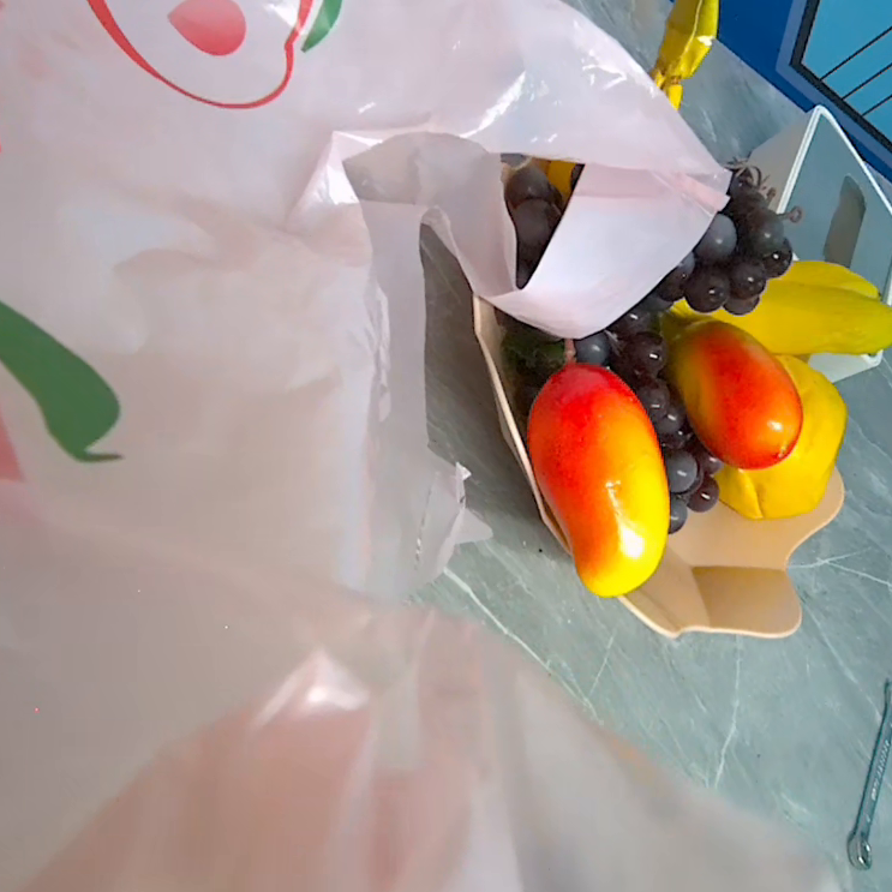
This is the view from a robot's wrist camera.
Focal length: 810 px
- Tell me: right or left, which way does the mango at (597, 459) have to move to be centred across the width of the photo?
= left
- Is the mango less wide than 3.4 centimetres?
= No
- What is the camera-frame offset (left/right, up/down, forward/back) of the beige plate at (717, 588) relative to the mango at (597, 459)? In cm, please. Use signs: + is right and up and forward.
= +6.7, -6.3, +10.2
